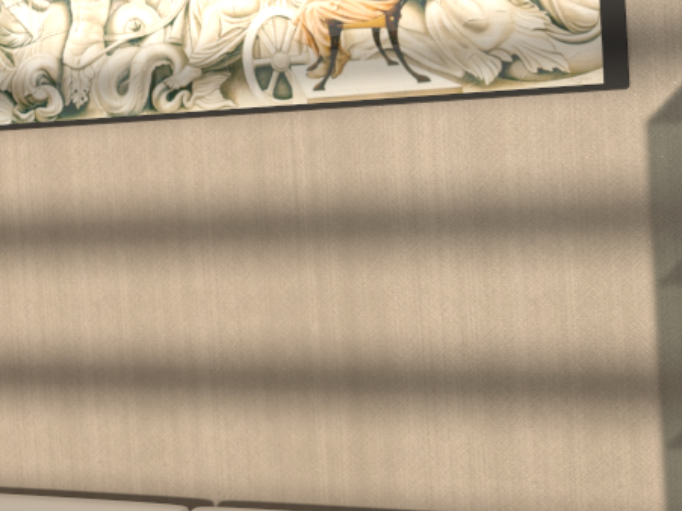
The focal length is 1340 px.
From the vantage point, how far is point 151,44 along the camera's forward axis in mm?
2951

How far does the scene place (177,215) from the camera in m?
3.00

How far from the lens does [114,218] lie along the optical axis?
9.99 feet

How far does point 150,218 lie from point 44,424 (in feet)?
1.89

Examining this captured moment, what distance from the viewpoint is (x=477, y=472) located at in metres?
2.87

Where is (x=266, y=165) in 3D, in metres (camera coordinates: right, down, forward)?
(-0.16, -0.20, 2.92)

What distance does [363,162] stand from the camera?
2856mm

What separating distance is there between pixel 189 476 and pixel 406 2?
1.17 m

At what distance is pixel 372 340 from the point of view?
2898 millimetres

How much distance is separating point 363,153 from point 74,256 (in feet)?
2.43

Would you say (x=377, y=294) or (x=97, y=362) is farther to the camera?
(x=97, y=362)

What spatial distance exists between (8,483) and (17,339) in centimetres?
35

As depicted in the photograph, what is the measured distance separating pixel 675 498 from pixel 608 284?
1.43 ft

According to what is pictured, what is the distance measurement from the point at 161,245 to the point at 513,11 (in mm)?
934

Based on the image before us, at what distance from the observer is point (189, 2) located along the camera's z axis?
9.56ft

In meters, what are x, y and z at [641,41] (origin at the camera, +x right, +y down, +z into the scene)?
(0.58, -0.42, 2.66)

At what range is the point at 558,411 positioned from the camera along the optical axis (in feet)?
9.19

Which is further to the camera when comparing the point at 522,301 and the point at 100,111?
the point at 100,111

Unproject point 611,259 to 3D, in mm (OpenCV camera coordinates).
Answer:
(530, 5, 2732)

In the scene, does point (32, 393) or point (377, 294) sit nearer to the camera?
point (377, 294)

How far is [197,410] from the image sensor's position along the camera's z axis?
304cm
